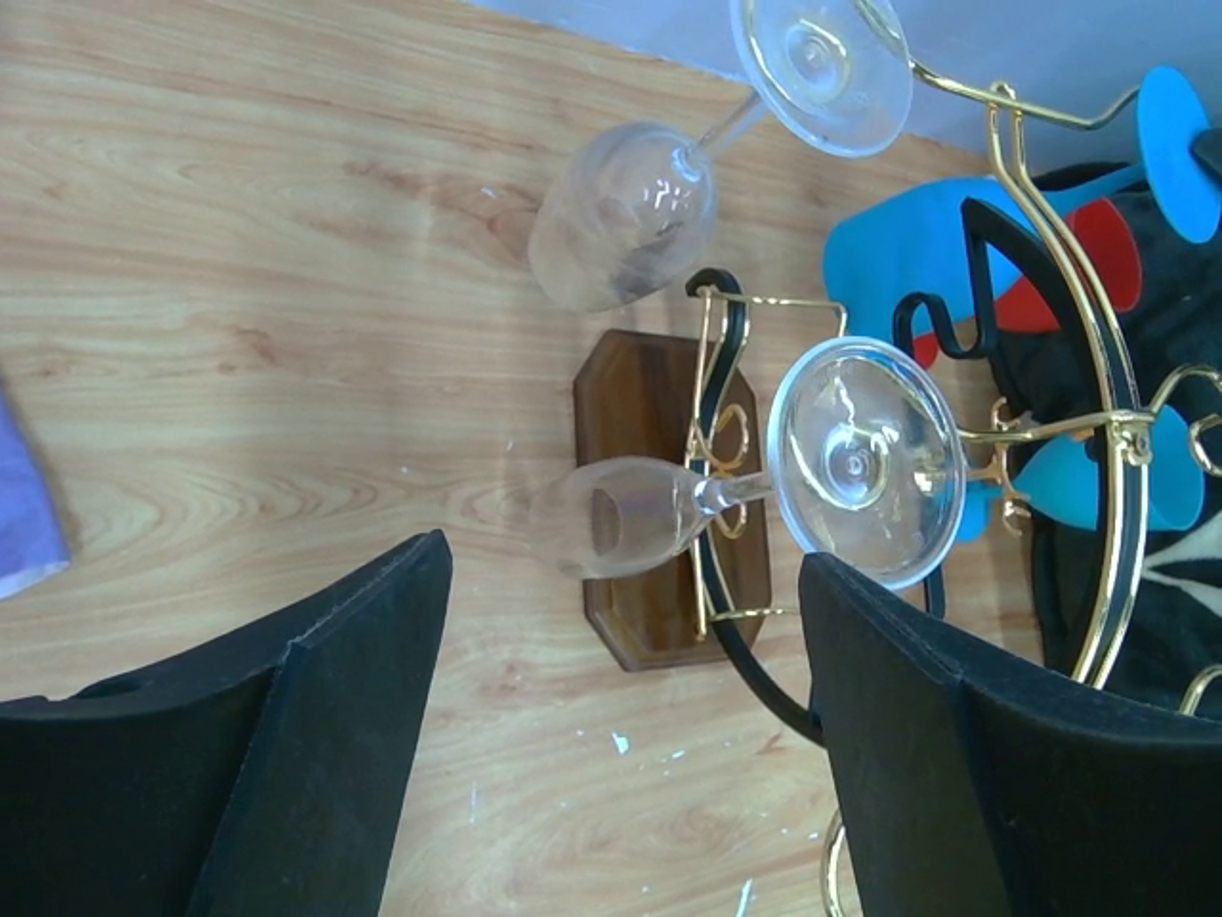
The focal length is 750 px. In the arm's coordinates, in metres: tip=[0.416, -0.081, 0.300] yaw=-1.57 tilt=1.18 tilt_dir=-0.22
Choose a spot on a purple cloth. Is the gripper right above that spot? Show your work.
Purple cloth: pixel (31, 535)
Going straight down, the gripper lands at: (372, 614)
Offset right in the image ~ -0.146 m
Offset up in the image ~ 0.024 m
Image right, in the arm's axes = (cos(yaw), sin(yaw)) = (cos(-1.57), sin(-1.57)) = (0.001, -1.000)
Image up, in the arm's axes = (-sin(yaw), cos(yaw)) = (1.000, 0.001)
Move = offset right * image right + offset up * image up = -0.146 * (0.001, -1.000) + 0.024 * (1.000, 0.001) = (0.024, 0.146) m
New position = tip + move = (0.416, -0.081) + (0.024, 0.146) = (0.440, 0.065) m
Length of the move = sqrt(0.024**2 + 0.146**2) = 0.148 m
Lined up (within 0.02 m)? 0.148 >= 0.02, so no
